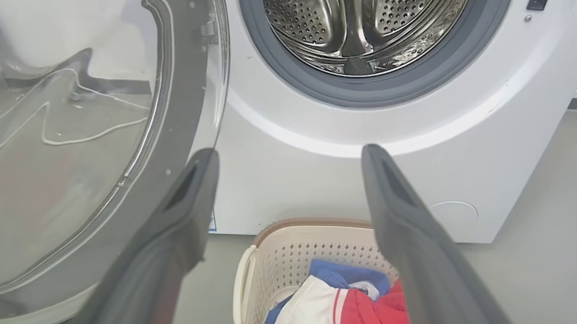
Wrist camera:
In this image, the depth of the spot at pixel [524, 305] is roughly 63.3 centimeters.
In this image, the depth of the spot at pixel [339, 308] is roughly 52.3 centimeters.
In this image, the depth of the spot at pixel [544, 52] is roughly 44.9 centimeters.
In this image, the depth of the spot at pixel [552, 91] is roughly 47.9 centimeters.
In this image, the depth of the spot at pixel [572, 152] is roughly 97.2 centimeters.
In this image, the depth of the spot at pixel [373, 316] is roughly 48.5 centimeters.
